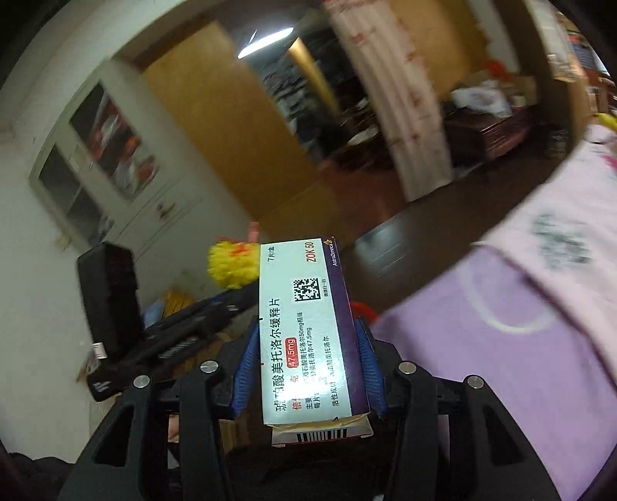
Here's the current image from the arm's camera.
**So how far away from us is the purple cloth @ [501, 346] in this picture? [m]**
It's roughly 0.160 m from the lens.

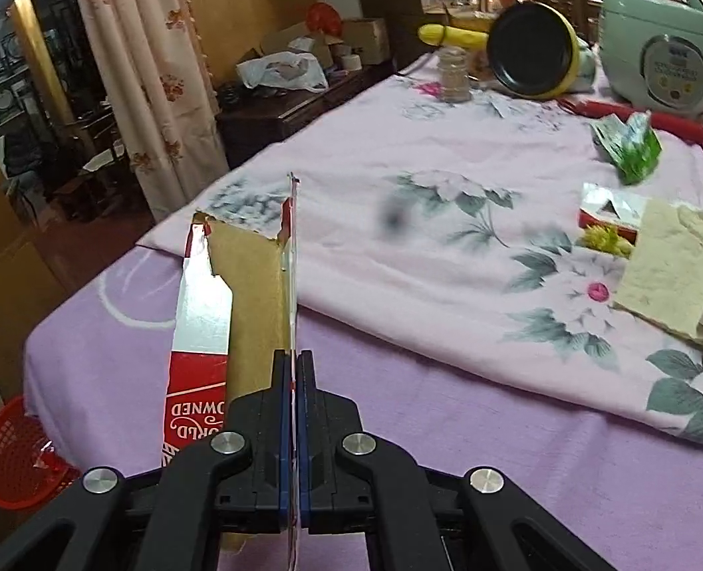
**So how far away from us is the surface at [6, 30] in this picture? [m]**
It's roughly 2.456 m from the lens.

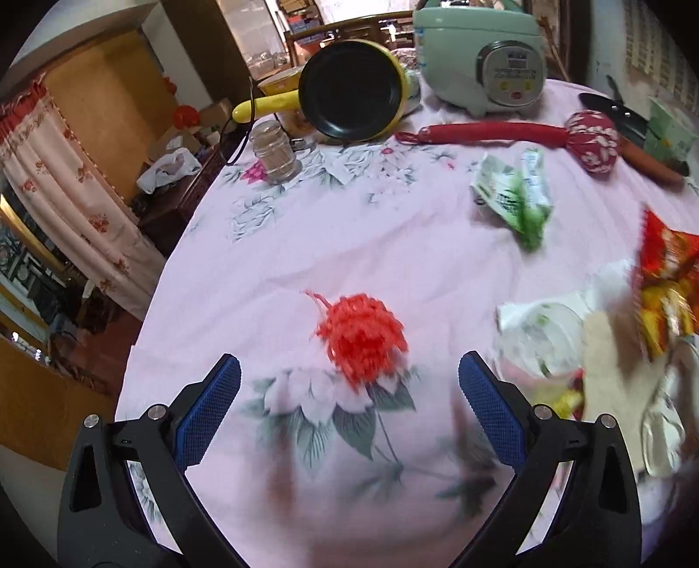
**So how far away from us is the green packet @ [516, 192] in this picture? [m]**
It's roughly 0.194 m from the lens.

